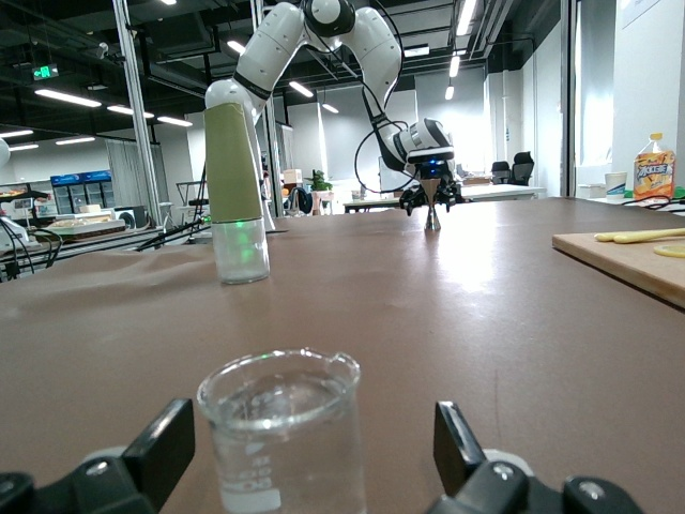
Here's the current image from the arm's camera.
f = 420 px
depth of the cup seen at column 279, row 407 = 18cm
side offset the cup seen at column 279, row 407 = left by 2cm
